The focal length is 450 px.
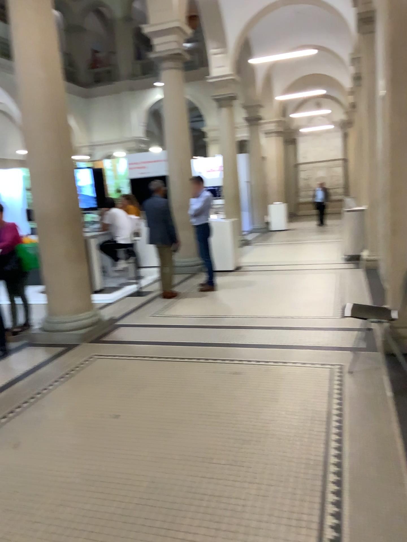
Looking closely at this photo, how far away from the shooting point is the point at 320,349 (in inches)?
165

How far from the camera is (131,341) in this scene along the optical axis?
4.84 meters

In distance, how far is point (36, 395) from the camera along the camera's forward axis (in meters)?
3.62

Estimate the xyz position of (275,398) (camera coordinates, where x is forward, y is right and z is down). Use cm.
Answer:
(327, 52, 94)

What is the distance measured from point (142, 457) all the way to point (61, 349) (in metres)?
2.35

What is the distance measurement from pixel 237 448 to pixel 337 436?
607 mm

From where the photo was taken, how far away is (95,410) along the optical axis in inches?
129

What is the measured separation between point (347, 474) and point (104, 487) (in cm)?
129

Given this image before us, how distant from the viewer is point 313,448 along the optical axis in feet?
8.49

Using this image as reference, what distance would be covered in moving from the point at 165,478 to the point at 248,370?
1.55m

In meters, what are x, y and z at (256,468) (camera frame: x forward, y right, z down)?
(2.45, 0.28, 1.09)

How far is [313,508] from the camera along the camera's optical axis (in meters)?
2.13

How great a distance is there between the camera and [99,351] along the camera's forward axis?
4555mm

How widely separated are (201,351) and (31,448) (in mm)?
1917

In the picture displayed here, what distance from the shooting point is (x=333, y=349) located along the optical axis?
4.16 metres

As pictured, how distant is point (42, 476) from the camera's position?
2.55m

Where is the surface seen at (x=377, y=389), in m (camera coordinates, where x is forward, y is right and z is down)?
(3.25, 1.25, 0.87)
